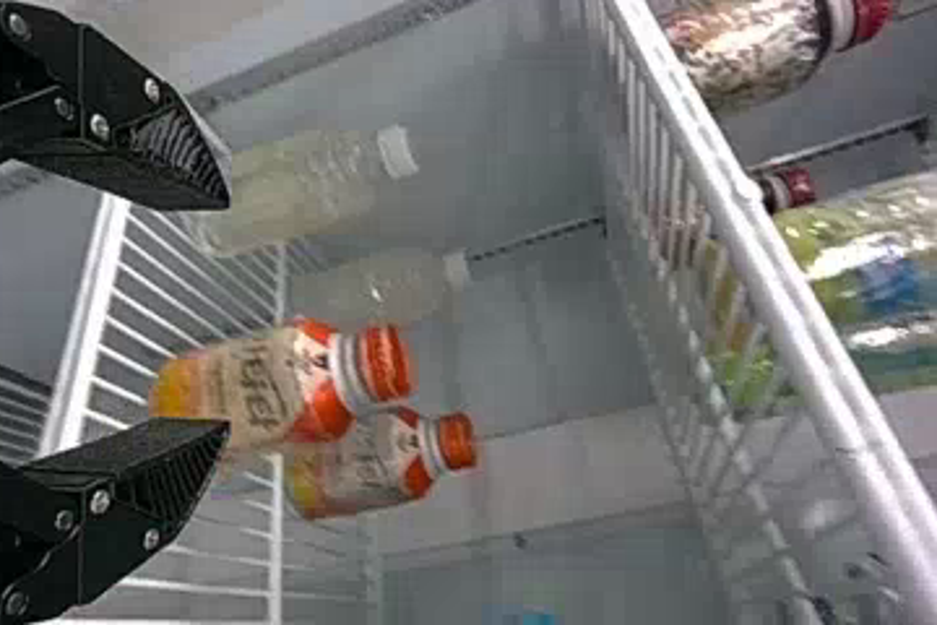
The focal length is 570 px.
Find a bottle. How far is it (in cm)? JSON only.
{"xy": [373, 472], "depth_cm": 36.9}
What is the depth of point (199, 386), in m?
0.277
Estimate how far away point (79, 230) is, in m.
0.503
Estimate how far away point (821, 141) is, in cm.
51.6
